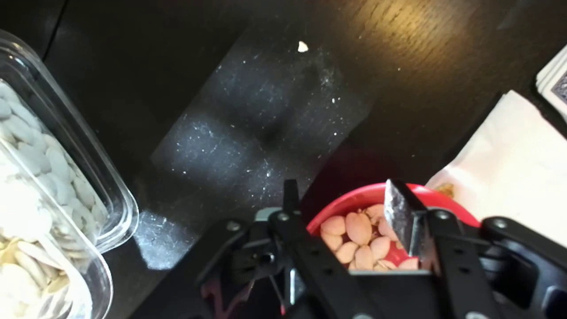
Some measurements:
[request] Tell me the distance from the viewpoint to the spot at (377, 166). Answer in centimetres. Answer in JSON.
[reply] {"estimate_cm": 20.1}
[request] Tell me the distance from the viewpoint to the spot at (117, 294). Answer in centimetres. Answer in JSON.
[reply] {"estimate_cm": 20.7}
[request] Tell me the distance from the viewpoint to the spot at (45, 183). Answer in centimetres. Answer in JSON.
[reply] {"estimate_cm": 13.7}
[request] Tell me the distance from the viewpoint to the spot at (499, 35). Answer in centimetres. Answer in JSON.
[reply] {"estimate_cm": 18.5}
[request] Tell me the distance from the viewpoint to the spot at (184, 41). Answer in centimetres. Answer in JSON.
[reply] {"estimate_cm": 16.5}
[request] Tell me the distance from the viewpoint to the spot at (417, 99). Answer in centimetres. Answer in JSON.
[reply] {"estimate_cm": 19.1}
